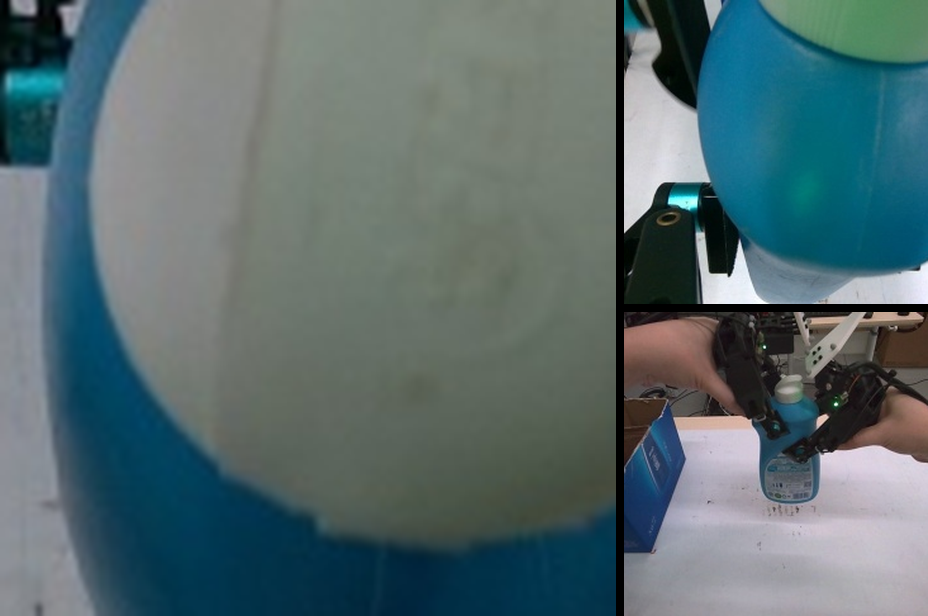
Looking through the camera, pixel x=39, y=472 is about 33.7 centimeters away.
The image puts pixel x=33, y=519 at a depth of 33.7 centimeters.
The distance from the camera to pixel x=8, y=602 is 33.7 centimeters.
The Euclidean distance from pixel x=8, y=535 to pixel x=8, y=602 measures 2.0 centimeters.
The distance from the camera to pixel x=18, y=226 is 33.8 centimeters.
From where the picture was taken, pixel x=8, y=535 is about 33.7 centimeters away.
